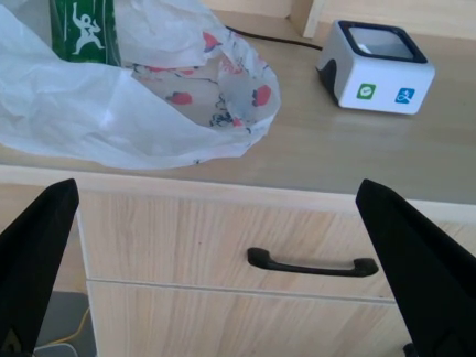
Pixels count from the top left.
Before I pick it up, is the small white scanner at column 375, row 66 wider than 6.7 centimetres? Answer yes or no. yes
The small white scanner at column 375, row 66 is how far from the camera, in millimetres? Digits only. 379
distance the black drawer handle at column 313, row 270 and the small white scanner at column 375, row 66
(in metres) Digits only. 0.225
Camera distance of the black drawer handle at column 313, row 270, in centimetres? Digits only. 33.6
